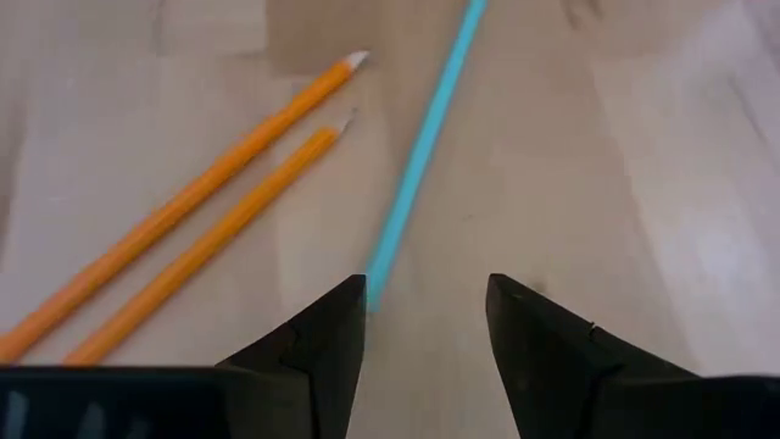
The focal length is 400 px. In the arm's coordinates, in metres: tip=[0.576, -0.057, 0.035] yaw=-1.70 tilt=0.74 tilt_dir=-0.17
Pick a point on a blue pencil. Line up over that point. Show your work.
Blue pencil: pixel (380, 266)
Where the gripper would land: (419, 310)
Gap right in the picture ≈ -0.014 m
Gap up in the picture ≈ 0.014 m
Picture right, in the arm's axes = (cos(yaw), sin(yaw)) = (cos(-1.70), sin(-1.70)) = (-0.129, -0.992)
Picture up, in the arm's axes = (-sin(yaw), cos(yaw)) = (0.992, -0.129)
Move = gap right × picture right + gap up × picture up = -0.014 × (-0.129, -0.992) + 0.014 × (0.992, -0.129) = (0.016, 0.012) m
New position = tip + move = (0.576, -0.057) + (0.016, 0.012) = (0.592, -0.045) m
Length of the move = √(0.016² + 0.012²) = 0.02000 m
Already lined up (within 0.02 m)? 0.02000 ≥ 0.02, so no
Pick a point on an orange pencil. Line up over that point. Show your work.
Orange pencil: pixel (101, 270)
Where the gripper would land: (419, 310)
Gap right in the picture ≈ -0.107 m
Gap up in the picture ≈ 0.010 m
Picture right, in the arm's axes = (cos(yaw), sin(yaw)) = (cos(-1.70), sin(-1.70)) = (-0.129, -0.992)
Picture up, in the arm's axes = (-sin(yaw), cos(yaw)) = (0.992, -0.129)
Move = gap right × picture right + gap up × picture up = -0.107 × (-0.129, -0.992) + 0.010 × (0.992, -0.129) = (0.024, 0.105) m
New position = tip + move = (0.576, -0.057) + (0.024, 0.105) = (0.600, 0.048) m
Length of the move = √(0.024² + 0.105²) = 0.108 m
Already lined up (within 0.02 m)? 0.108 ≥ 0.02, so no
